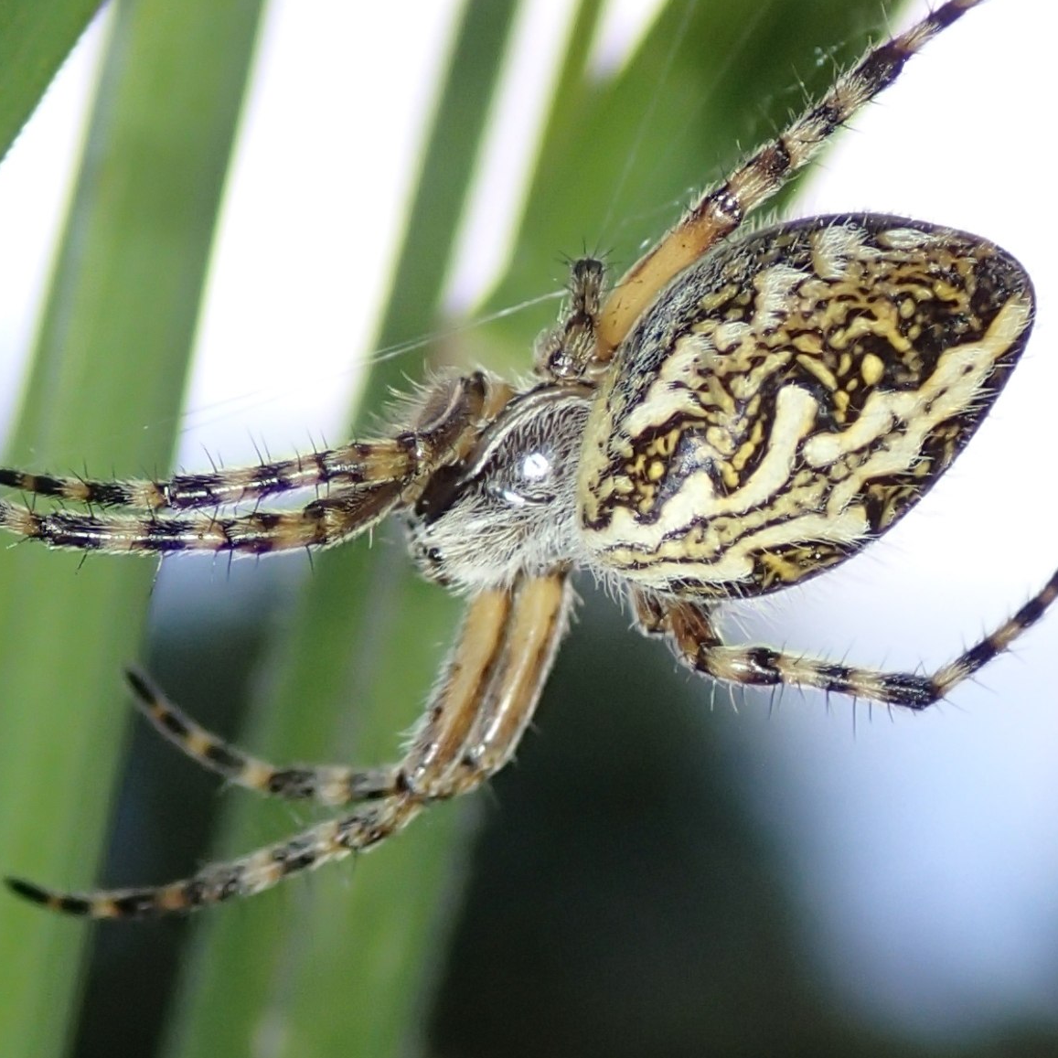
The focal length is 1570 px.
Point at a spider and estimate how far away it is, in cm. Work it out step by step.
Location: (609, 473)
Edges: (14, 884), (1012, 262)
Span in the image = sqrt((1012 - 14)^2 + (884 - 262)^2) = 1176 px
True span: about 2.7 cm
Distance = focal length * true span / span in the image = 1570 * 2.7 / 1176 = 3.6 cm
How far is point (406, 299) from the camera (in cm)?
3.6
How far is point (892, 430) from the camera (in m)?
0.034
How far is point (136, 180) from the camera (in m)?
0.030
